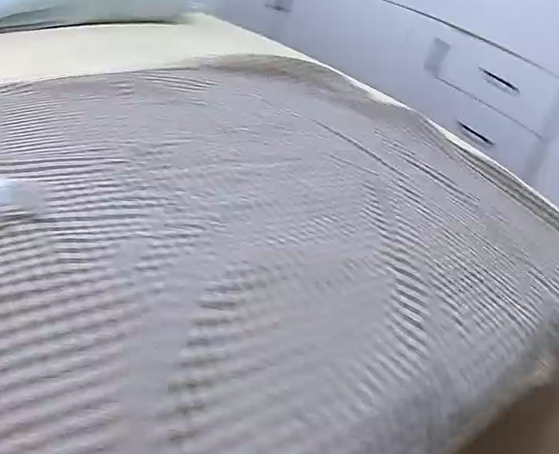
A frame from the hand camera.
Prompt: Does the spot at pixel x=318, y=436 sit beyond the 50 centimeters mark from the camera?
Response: No.

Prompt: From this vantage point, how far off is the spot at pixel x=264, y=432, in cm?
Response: The depth is 25.3 centimeters.

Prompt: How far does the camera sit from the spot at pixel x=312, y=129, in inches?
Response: It's 30.9 inches away.

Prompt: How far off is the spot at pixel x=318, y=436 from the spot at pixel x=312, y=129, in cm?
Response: They're about 59.3 centimeters apart.

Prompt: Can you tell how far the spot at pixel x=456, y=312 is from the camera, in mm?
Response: I'd estimate 430 millimeters.

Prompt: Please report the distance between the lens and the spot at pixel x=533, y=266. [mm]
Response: 598 millimeters from the camera.

